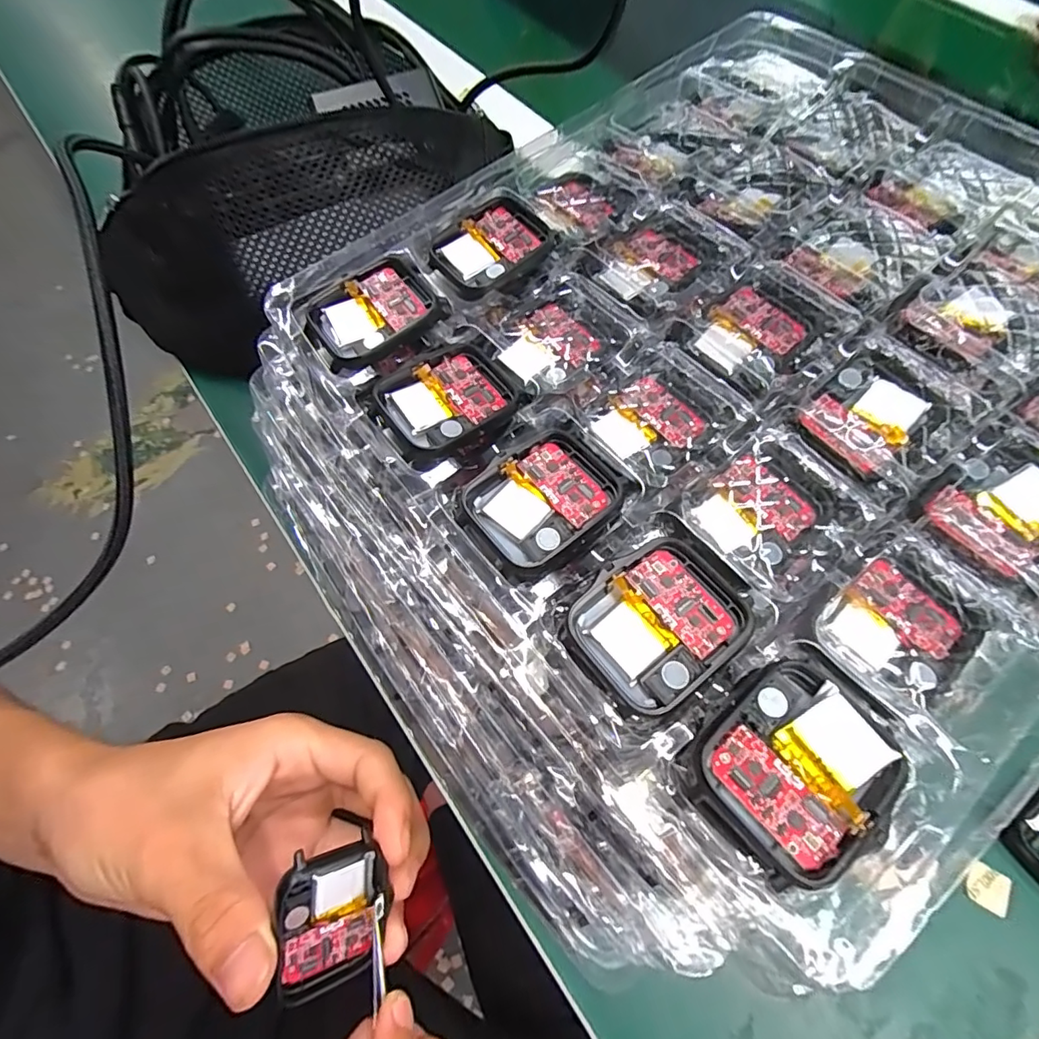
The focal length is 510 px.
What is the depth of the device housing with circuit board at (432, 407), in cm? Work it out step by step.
Endpoints: (396, 445), (494, 363)
Real span ≈ 4.4 cm
Span in the image = √((494 − 396)² + (445 − 363)²) = 128 px
Distance from the camera = focal length × real span ÷ span in the image = 510 × 4.4 ÷ 128 = 17.5 cm
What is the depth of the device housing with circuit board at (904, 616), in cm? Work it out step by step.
Endpoints: (854, 576), (964, 668)
Real span ≈ 4.1 cm
Span in the image = √((964 − 854)² + (668 − 576)²) = 143 px
Distance from the camera = focal length × real span ÷ span in the image = 510 × 4.1 ÷ 143 = 14.6 cm
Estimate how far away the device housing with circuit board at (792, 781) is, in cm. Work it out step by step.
Endpoints: (732, 692), (880, 842)
Real span ≈ 5.1 cm
Span in the image = √((880 − 732)² + (842 − 692)²) = 211 px
Distance from the camera = focal length × real span ÷ span in the image = 510 × 5.1 ÷ 211 = 12.3 cm
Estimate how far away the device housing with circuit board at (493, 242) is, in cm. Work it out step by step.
Endpoints: (459, 295), (541, 220)
Real span ≈ 4.5 cm
Span in the image = √((541 − 459)² + (295 − 220)²) = 111 px
Distance from the camera = focal length × real span ÷ span in the image = 510 × 4.5 ÷ 111 = 20.7 cm
